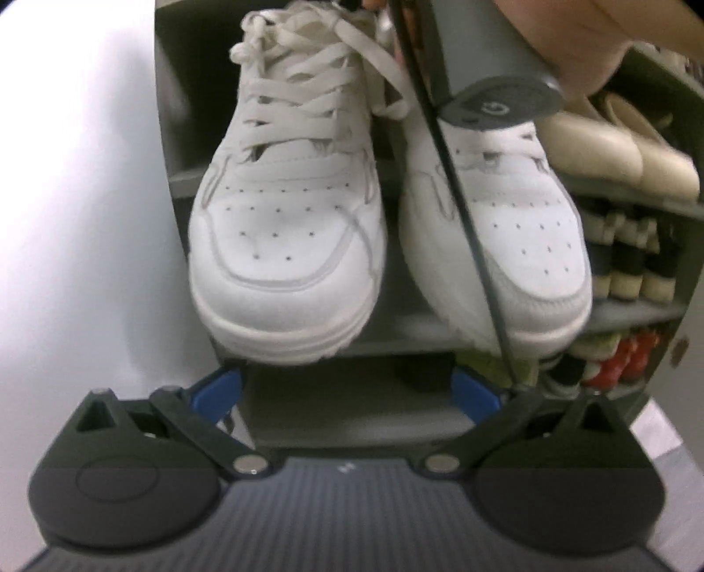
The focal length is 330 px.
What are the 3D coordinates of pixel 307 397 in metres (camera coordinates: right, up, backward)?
(-0.068, -0.160, -0.481)

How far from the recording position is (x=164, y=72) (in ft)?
0.645

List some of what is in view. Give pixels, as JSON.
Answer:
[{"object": "open shoe cabinet", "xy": [637, 317]}]

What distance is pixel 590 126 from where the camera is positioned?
19.2cm

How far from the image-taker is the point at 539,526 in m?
0.038

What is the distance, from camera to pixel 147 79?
6.92 inches

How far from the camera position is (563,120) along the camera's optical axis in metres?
0.210

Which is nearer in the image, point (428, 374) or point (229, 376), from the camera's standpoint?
point (229, 376)

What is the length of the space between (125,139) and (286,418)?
40.5 cm

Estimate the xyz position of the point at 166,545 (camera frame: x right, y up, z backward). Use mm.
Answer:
(-29, -40, -34)

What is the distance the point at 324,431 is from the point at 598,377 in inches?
17.79

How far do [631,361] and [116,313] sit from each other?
702 millimetres

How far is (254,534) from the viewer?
0.041 meters

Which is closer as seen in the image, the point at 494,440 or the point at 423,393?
the point at 494,440

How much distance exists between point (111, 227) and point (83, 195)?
1.29 inches

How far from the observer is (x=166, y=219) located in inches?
9.10

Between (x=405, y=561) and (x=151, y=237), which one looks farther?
(x=151, y=237)

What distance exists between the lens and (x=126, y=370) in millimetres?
177
